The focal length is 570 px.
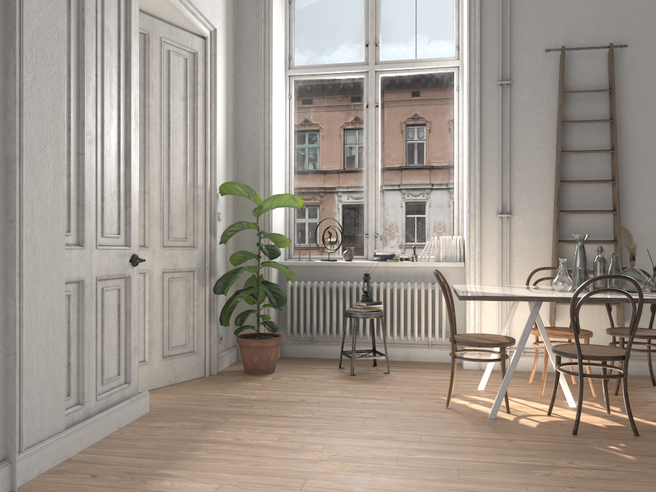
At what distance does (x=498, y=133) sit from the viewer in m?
5.00

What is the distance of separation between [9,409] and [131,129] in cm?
182

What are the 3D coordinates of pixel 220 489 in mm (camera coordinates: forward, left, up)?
(2498, 472, -1048)

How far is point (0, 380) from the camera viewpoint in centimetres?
245

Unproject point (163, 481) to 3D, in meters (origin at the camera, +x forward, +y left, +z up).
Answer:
(2.58, 0.75, -1.05)

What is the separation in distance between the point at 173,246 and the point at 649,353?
3.79 metres

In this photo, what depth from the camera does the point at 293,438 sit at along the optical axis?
125 inches

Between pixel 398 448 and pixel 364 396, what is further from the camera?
pixel 364 396

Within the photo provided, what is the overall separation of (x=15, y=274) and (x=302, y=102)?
3.89m

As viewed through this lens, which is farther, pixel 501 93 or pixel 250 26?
pixel 250 26

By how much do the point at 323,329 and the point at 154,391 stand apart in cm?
179

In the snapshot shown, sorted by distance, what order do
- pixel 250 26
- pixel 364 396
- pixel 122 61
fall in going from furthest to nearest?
1. pixel 250 26
2. pixel 364 396
3. pixel 122 61

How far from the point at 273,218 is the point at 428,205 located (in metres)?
1.54

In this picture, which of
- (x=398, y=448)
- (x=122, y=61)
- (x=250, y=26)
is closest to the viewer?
(x=398, y=448)

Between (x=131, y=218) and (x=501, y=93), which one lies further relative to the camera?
(x=501, y=93)

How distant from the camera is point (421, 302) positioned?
5.21 m

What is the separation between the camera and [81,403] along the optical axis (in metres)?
3.06

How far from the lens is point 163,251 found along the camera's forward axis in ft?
14.3

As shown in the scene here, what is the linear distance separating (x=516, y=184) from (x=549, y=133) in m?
0.51

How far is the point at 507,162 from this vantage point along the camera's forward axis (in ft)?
16.2

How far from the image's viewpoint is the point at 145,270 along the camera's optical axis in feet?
13.8

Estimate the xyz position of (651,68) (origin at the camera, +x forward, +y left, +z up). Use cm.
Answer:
(478, -272, 154)

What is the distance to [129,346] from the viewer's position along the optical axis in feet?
11.7
